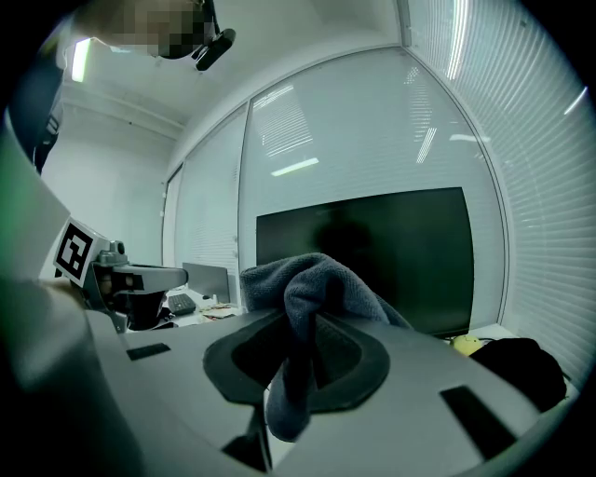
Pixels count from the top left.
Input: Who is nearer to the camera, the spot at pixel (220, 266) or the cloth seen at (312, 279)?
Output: The cloth seen at (312, 279).
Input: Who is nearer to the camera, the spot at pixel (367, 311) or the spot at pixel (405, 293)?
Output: The spot at pixel (367, 311).
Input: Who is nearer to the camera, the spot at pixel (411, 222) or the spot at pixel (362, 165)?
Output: The spot at pixel (411, 222).
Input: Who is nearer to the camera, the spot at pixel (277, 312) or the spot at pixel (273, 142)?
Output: The spot at pixel (277, 312).
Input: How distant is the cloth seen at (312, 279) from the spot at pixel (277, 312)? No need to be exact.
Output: Approx. 3 centimeters.
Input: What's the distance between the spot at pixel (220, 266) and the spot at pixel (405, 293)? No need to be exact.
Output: Approx. 94 centimeters.
